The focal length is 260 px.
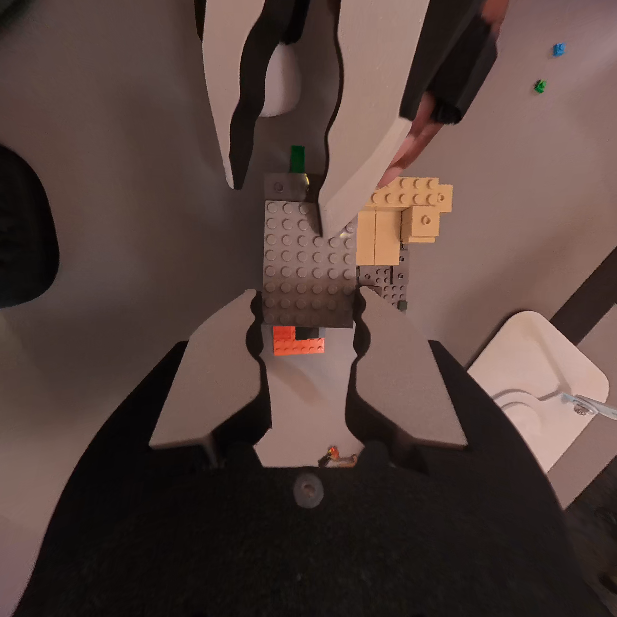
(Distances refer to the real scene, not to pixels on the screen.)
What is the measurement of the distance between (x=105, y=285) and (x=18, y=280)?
5.3 centimetres

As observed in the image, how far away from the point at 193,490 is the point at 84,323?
244 mm

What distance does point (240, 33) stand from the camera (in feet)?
0.32

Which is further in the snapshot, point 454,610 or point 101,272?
point 101,272

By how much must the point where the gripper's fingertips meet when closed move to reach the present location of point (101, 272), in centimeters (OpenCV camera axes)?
(-17.5, -2.2, 7.4)

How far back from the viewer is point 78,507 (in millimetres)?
50

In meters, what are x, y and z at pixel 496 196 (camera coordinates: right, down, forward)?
(0.182, -0.108, 0.251)

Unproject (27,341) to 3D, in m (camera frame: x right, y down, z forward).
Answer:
(-0.237, 0.028, 0.219)

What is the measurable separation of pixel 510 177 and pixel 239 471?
329 millimetres

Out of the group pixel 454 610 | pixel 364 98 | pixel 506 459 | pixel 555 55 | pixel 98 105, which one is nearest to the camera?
pixel 454 610

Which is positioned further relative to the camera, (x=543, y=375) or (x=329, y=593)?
(x=543, y=375)

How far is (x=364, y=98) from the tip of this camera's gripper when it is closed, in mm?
86

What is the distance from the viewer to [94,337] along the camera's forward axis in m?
0.23

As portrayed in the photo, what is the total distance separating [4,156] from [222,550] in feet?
0.97

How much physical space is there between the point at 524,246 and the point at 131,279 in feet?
1.23

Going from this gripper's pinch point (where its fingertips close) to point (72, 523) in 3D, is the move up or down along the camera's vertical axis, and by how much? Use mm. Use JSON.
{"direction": "down", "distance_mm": 49}

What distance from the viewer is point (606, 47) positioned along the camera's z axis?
0.24 metres

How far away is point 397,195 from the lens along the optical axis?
0.14 m

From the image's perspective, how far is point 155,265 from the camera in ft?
0.73

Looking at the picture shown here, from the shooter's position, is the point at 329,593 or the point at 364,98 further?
the point at 364,98

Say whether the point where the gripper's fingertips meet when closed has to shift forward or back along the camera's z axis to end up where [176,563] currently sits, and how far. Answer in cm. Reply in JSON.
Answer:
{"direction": "back", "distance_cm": 10.3}

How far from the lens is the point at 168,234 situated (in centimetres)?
22.1

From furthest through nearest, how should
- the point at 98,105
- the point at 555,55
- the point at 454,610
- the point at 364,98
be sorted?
the point at 555,55 > the point at 98,105 > the point at 364,98 > the point at 454,610

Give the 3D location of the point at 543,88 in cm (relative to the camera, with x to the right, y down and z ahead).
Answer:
(21.6, -20.2, 23.8)

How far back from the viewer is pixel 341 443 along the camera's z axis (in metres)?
0.27

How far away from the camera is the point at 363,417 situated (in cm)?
7.0

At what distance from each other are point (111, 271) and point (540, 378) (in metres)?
0.44
